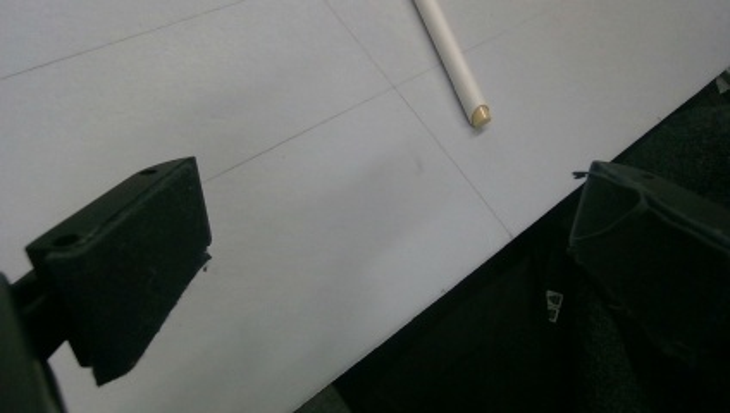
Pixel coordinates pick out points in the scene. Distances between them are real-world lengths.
the point at (661, 148) → the point at (133, 36) length = 0.325 m.
the point at (326, 71) → the point at (274, 334) length = 0.142 m.
the point at (679, 217) → the point at (572, 61) length = 0.233 m.
farther one between the point at (133, 36) and the point at (679, 217) = The point at (133, 36).
camera proximity the point at (274, 334) vs the point at (326, 71) = The point at (274, 334).
the point at (572, 61) z-depth = 0.253 m.
nearest pick (the point at (288, 131), the point at (661, 148)) = The point at (288, 131).
